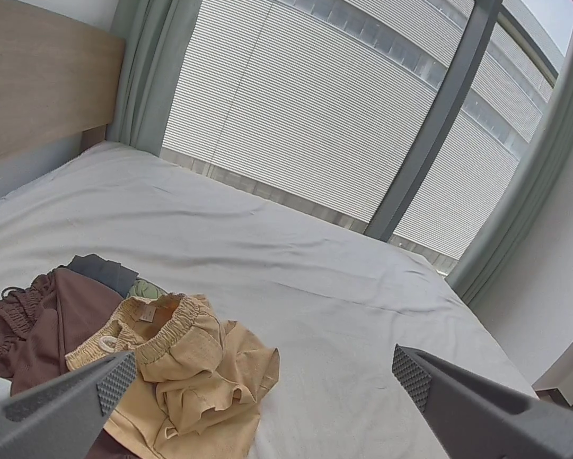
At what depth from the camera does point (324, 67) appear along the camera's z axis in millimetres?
1269

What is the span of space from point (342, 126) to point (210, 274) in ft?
3.70

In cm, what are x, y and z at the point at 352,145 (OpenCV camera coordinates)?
(37.6, -46.9, 149.0)

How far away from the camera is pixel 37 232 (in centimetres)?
46.8

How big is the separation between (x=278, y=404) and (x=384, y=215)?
1411 millimetres

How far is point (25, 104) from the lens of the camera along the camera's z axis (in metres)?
0.49

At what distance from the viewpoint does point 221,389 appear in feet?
1.24

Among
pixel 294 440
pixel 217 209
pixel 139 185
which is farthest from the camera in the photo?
pixel 217 209

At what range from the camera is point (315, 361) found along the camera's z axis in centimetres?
58.3

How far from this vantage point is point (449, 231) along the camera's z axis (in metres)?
1.75

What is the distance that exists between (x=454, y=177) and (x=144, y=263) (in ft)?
5.75

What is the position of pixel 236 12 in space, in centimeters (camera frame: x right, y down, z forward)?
(-22.1, -103.7, 107.4)

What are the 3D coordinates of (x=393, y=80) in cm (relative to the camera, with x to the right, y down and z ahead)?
(60.3, -80.8, 135.6)

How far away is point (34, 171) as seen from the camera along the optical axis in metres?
0.65

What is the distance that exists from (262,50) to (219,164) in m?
0.62

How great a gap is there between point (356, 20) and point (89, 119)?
1.35 meters

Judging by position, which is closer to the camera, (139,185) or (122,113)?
(139,185)

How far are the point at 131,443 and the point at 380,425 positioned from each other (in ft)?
1.54

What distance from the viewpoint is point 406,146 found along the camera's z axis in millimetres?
1555

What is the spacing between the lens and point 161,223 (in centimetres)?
75.7

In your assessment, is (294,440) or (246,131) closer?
(294,440)

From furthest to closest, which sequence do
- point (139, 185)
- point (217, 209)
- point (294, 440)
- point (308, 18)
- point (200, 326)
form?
point (308, 18) > point (217, 209) > point (139, 185) > point (294, 440) > point (200, 326)

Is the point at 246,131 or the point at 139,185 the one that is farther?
the point at 246,131
